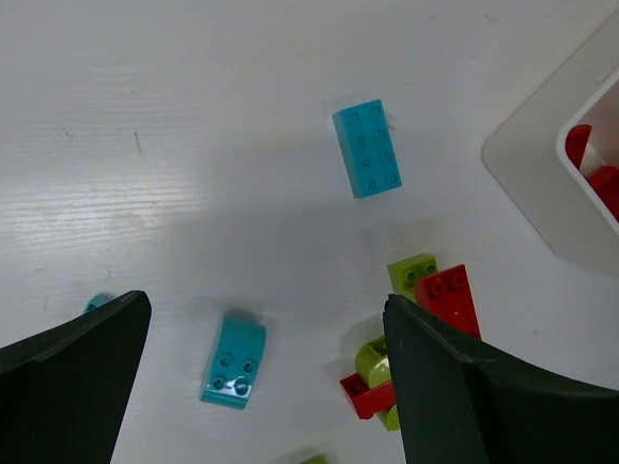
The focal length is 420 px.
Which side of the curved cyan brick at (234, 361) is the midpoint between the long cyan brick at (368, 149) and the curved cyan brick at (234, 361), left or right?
Right.
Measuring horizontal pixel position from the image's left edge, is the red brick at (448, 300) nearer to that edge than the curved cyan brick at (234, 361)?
No.
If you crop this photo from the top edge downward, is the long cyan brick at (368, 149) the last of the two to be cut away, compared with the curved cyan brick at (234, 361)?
No.
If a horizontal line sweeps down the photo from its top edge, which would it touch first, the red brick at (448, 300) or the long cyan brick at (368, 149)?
The long cyan brick.
